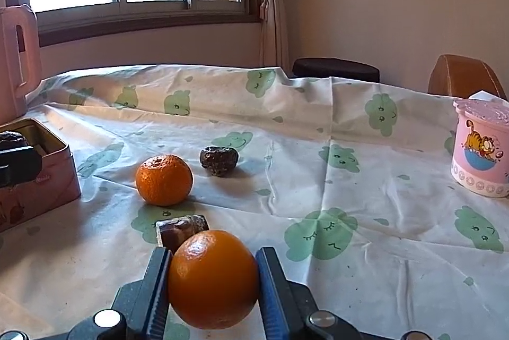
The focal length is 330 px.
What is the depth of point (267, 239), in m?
0.221
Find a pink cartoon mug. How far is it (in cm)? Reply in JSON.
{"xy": [489, 151], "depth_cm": 23.7}
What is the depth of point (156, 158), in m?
0.270
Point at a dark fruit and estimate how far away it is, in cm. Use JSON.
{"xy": [219, 160], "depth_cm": 30.2}
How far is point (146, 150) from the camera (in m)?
0.358
